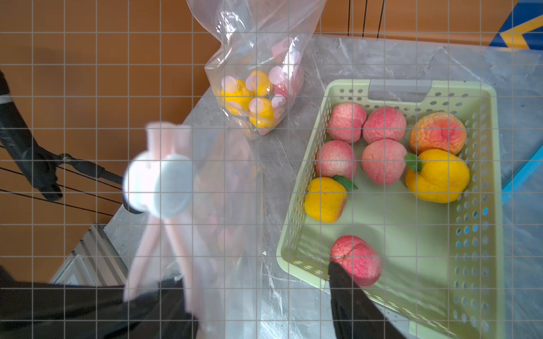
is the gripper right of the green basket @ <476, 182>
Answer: no
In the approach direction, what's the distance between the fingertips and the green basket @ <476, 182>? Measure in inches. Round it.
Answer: 5 inches
